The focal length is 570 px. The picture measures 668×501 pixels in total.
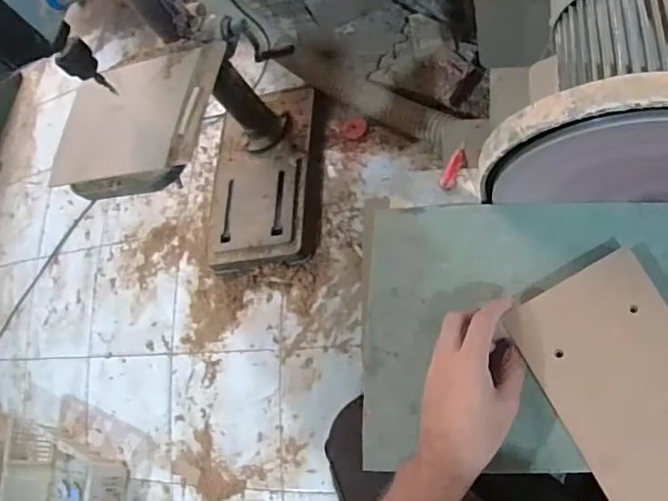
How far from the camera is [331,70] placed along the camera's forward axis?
1.343 meters

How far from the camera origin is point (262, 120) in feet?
4.056

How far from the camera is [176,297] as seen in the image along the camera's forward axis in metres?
1.343

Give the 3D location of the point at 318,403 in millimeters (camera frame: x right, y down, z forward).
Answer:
(-39, 309, 1143)

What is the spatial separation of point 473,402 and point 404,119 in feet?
3.012

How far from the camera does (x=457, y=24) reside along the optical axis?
1.265m

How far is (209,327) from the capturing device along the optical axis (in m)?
1.281

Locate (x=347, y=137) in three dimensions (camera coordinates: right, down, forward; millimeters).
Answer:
(23, -261, 1314)

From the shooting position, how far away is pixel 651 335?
39.6cm

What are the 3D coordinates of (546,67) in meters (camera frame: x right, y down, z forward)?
(0.212, -0.201, 0.553)

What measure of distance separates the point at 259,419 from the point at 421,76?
0.817 m

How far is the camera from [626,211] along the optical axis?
457 millimetres

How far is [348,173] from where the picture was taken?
128.6cm

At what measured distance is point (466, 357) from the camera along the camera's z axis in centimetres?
40.3
